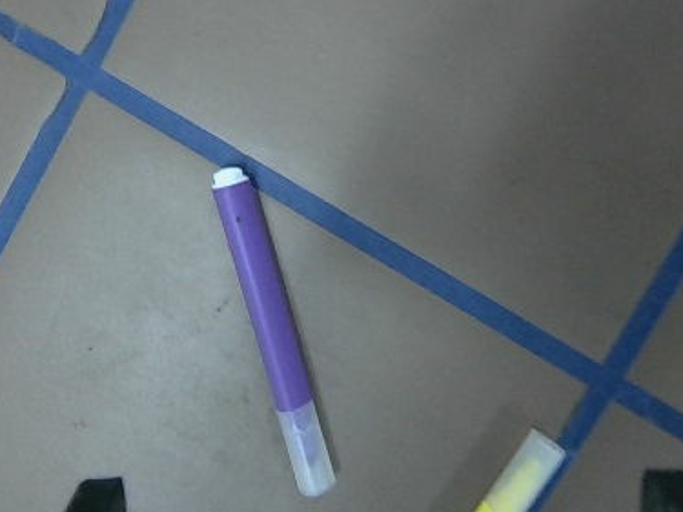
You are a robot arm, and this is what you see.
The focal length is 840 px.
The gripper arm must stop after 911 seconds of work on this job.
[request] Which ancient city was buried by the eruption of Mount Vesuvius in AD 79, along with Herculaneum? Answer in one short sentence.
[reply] The city of Pompeii was buried by that eruption.
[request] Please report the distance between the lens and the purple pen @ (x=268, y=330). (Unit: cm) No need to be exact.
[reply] Around 34 centimeters.
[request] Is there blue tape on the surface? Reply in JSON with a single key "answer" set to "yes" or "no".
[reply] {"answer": "yes"}
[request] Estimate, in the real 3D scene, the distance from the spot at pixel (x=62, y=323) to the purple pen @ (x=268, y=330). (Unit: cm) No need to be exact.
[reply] Looks like 9 centimeters.
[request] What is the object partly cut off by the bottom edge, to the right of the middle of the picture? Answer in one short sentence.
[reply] It is a marker with a clear cap and a bit of yellow showing.
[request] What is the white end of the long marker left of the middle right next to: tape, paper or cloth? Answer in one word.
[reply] Tape
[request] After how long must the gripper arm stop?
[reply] After 911 seconds
